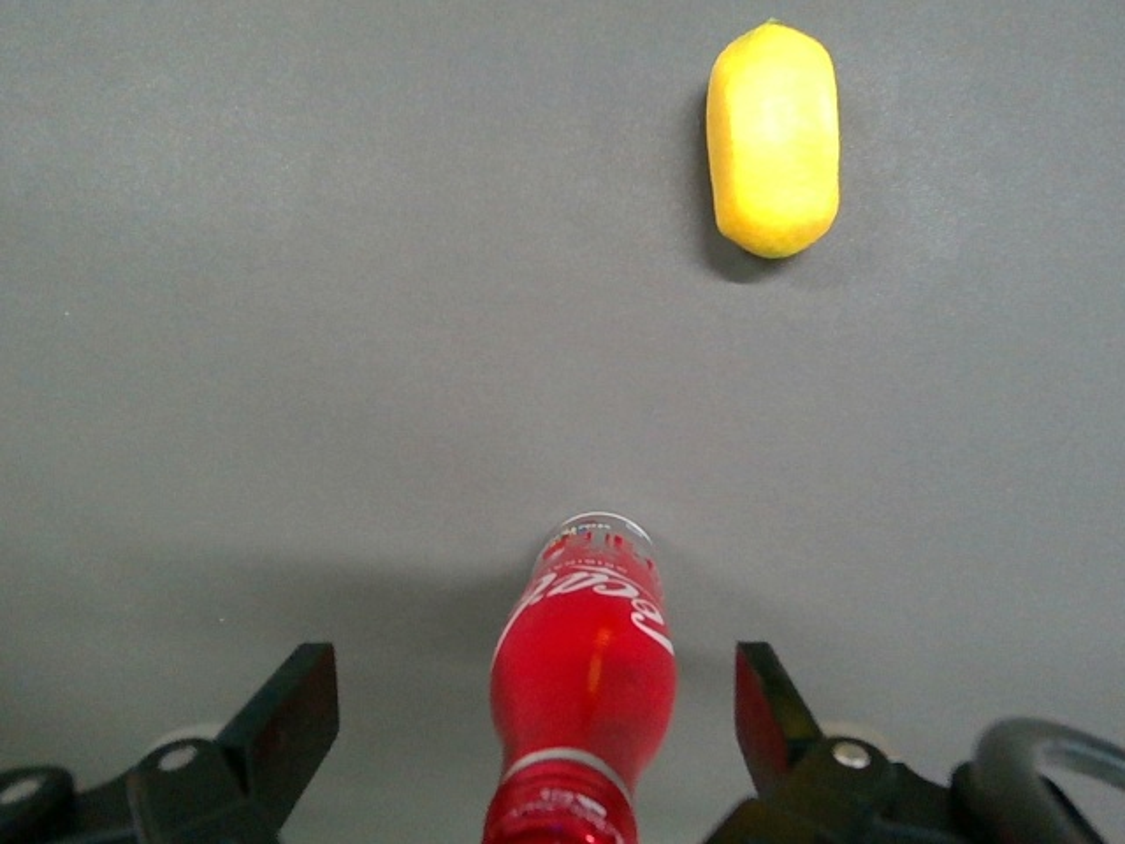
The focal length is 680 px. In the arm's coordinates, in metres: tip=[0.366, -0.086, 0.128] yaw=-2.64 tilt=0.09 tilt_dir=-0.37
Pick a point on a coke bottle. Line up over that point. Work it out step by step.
Coke bottle: pixel (587, 686)
Going straight down, the gripper lands at: (537, 627)
Gap right in the image ~ 0.014 m
Gap up in the image ~ -0.006 m
Image right, in the arm's axes = (cos(yaw), sin(yaw)) = (cos(-2.64), sin(-2.64)) = (-0.877, -0.481)
Image up, in the arm's axes = (-sin(yaw), cos(yaw)) = (0.481, -0.877)
Move = gap right * image right + gap up * image up = 0.014 * (-0.877, -0.481) + (-0.006) * (0.481, -0.877) = (-0.015, -0.001) m
Goal = tip + move = (0.366, -0.086) + (-0.015, -0.001) = (0.351, -0.087) m
Length of the move = sqrt((-0.015)**2 + (-0.001)**2) = 0.015 m
Lined up before the move (within 0.02 m)? 0.015 < 0.02, so yes
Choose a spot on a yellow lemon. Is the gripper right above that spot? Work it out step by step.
Yellow lemon: pixel (774, 139)
Going straight down, the gripper lands at: (537, 627)
Gap right in the image ~ 0.077 m
Gap up in the image ~ 0.146 m
Image right, in the arm's axes = (cos(yaw), sin(yaw)) = (cos(-2.64), sin(-2.64)) = (-0.877, -0.481)
Image up, in the arm's axes = (-sin(yaw), cos(yaw)) = (0.481, -0.877)
Move = gap right * image right + gap up * image up = 0.077 * (-0.877, -0.481) + 0.146 * (0.481, -0.877) = (0.003, -0.165) m
Goal = tip + move = (0.366, -0.086) + (0.003, -0.165) = (0.369, -0.251) m
Length of the move = sqrt(0.003**2 + (-0.165)**2) = 0.165 m
Lined up (within 0.02 m)? 0.165 >= 0.02, so no
